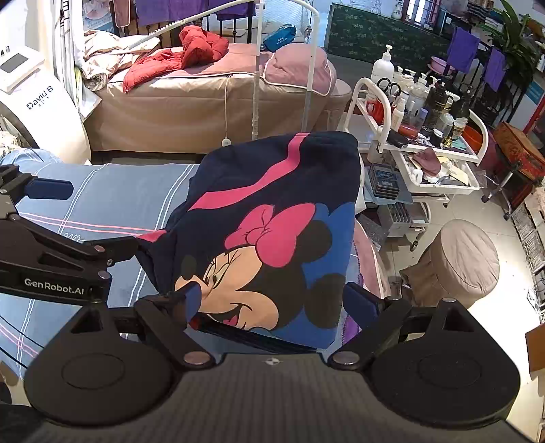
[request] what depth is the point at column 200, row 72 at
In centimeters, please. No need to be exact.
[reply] Roughly 90 centimeters
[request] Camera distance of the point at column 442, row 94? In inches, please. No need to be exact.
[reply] Roughly 22 inches
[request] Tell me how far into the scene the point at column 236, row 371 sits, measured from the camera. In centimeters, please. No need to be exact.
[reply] Roughly 5 centimeters
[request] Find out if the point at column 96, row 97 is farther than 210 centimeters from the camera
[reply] No
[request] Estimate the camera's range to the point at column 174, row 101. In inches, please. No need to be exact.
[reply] Roughly 38 inches
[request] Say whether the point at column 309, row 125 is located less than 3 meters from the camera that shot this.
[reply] Yes
